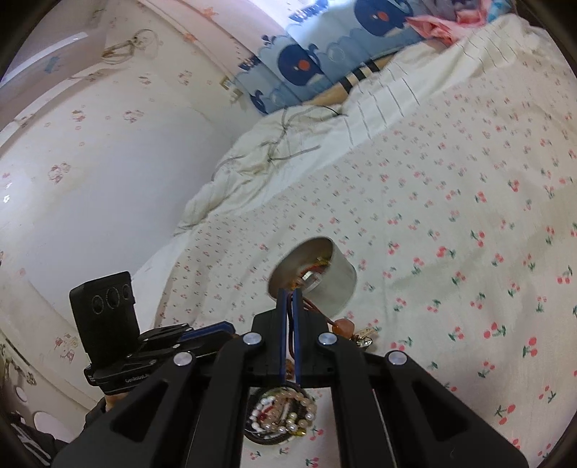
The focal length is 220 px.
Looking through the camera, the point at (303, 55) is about 73.6cm away.
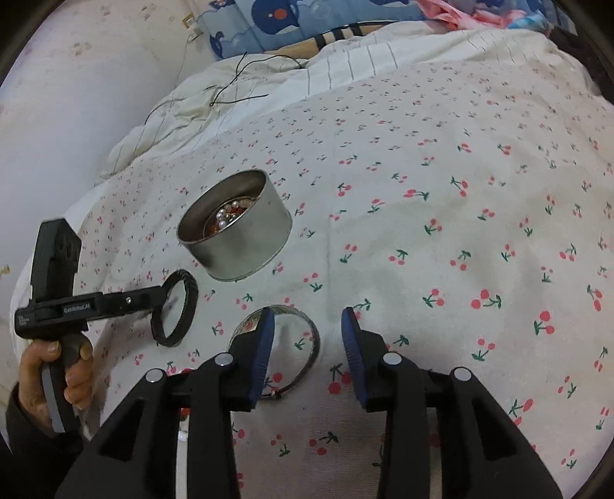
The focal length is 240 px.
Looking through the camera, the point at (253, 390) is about 6.9cm away.
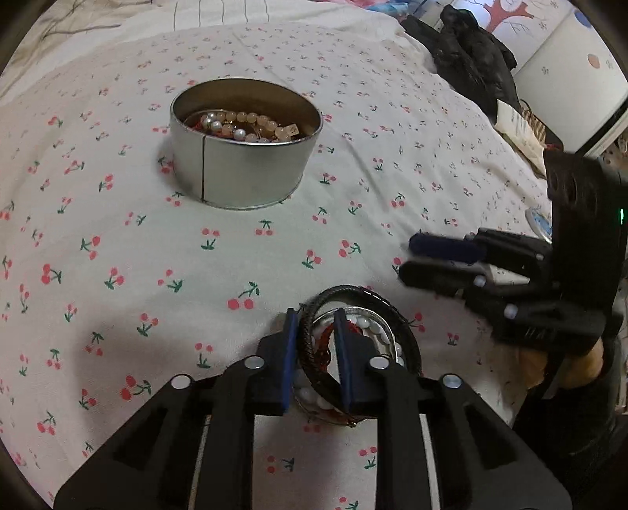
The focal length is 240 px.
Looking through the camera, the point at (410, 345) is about 13.1cm away.
